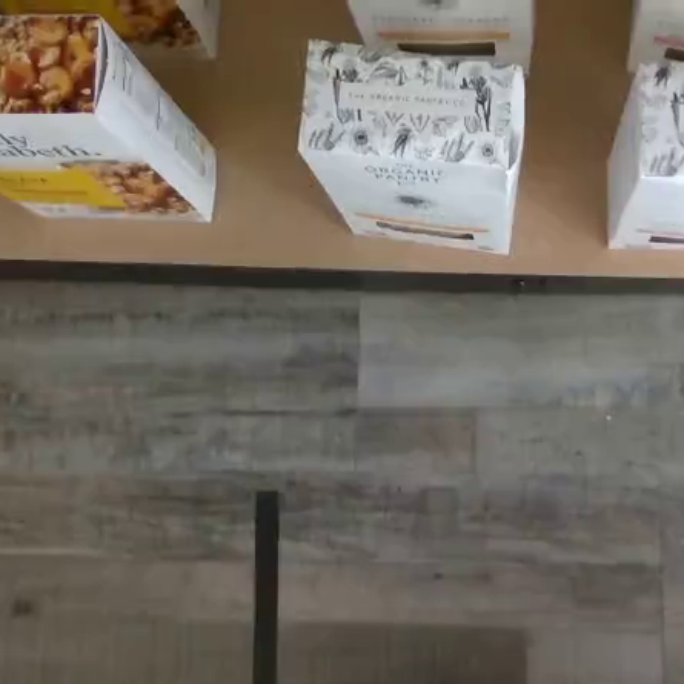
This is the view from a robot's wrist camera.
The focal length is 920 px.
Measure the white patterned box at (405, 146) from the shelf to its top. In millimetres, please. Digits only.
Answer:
191
